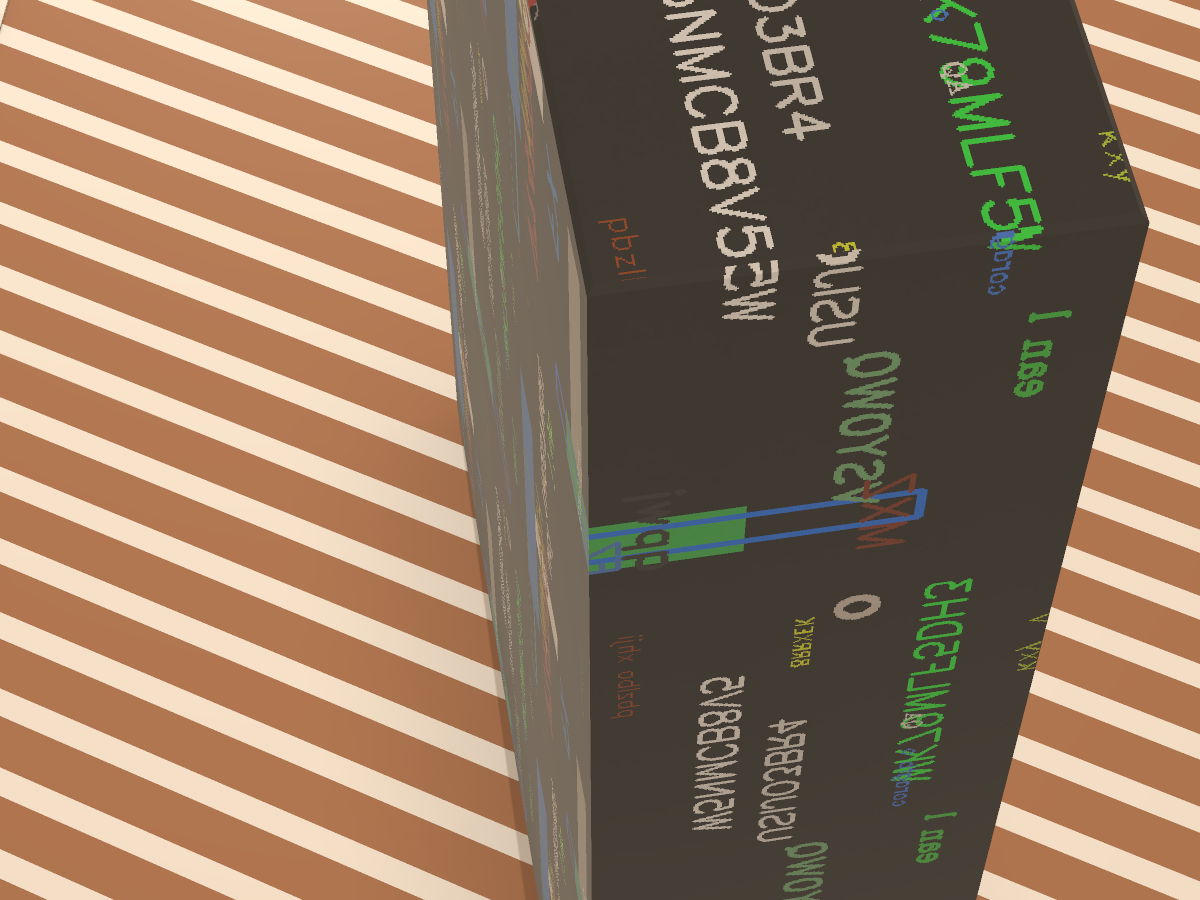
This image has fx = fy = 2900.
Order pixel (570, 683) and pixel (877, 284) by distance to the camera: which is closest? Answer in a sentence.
Between pixel (570, 683) and pixel (877, 284), the lens is nearest to pixel (877, 284).
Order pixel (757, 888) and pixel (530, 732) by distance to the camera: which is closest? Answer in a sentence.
Between pixel (757, 888) and pixel (530, 732), the lens is nearest to pixel (757, 888).
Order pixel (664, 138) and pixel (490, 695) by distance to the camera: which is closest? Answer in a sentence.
Between pixel (664, 138) and pixel (490, 695), the lens is nearest to pixel (664, 138).
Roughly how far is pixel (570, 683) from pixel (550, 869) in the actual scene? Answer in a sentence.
Pixel (570, 683) and pixel (550, 869) sit about 4.7in from each other.
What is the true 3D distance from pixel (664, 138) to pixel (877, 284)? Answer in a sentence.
Between pixel (664, 138) and pixel (877, 284), the distance is 1.0in.
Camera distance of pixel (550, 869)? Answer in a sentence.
The range from the camera to pixel (550, 869) is 19.2in.
